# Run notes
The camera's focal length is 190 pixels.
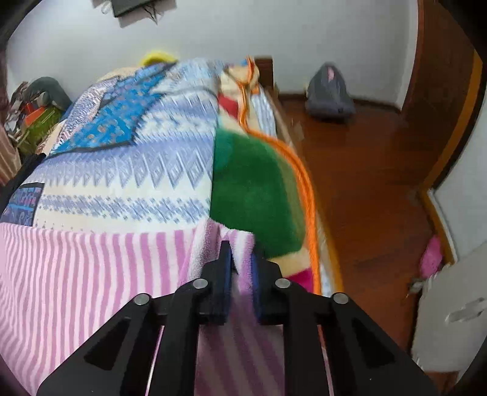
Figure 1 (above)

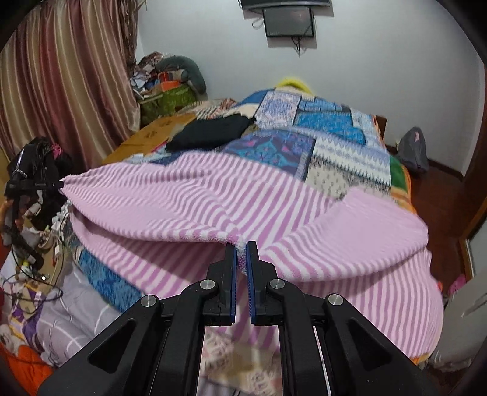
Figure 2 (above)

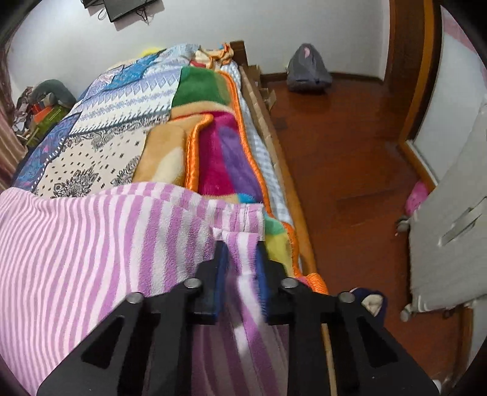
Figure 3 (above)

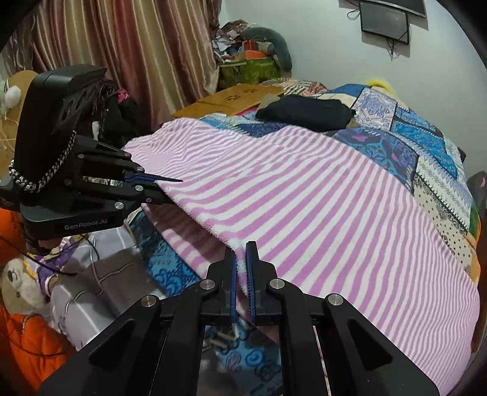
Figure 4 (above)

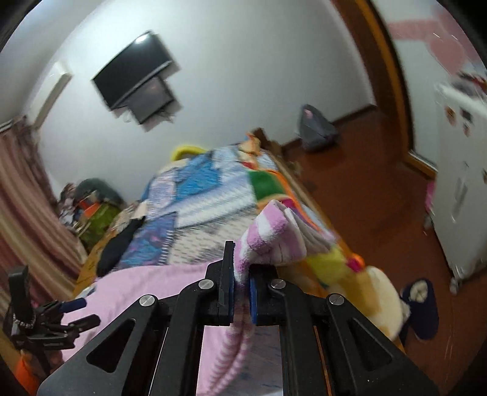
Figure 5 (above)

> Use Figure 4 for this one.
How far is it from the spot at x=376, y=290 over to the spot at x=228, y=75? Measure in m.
1.969
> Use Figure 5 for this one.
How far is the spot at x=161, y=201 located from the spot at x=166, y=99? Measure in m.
1.052
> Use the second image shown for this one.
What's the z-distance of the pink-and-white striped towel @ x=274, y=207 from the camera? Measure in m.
0.236
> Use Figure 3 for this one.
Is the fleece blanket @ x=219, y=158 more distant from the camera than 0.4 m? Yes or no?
No
